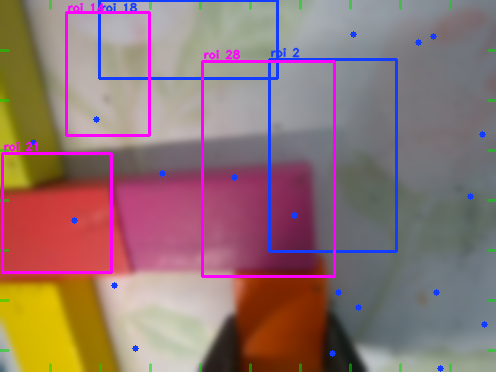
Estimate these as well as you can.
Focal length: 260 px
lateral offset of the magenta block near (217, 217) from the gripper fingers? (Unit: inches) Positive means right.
-0.6

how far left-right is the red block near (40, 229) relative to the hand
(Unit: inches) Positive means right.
-3.0

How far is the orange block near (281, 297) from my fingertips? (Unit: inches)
1.0

